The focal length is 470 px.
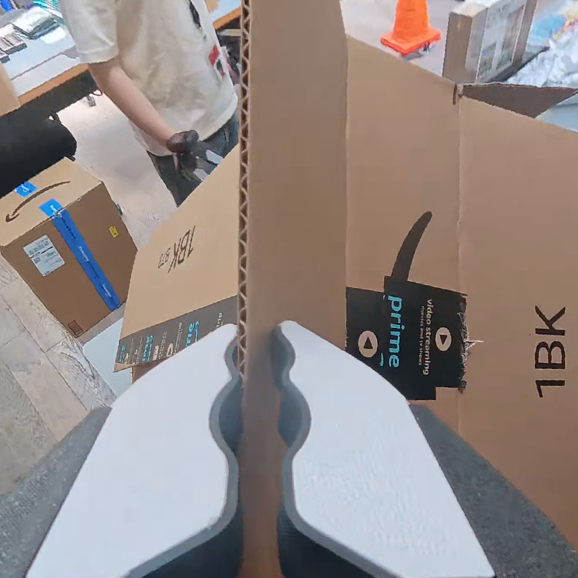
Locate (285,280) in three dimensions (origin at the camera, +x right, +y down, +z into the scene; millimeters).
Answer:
(-1, -1, 137)

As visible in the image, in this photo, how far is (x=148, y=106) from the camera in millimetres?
1451

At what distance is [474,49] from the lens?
1.565 metres

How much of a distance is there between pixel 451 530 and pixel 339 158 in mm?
117

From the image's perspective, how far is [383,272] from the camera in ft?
0.733

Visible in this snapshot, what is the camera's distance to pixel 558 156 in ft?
0.934

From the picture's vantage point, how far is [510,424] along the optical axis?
26.1 cm

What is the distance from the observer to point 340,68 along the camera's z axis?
0.157 meters

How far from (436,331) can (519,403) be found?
84mm

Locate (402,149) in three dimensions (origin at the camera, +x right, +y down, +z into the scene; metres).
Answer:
(0.052, -0.061, 0.236)

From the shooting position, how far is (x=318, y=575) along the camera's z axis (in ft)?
0.214

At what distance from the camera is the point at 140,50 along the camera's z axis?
1.419 meters

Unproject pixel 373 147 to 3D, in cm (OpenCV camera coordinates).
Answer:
(3.8, -6.0, 22.7)

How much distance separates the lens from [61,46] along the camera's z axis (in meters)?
2.106
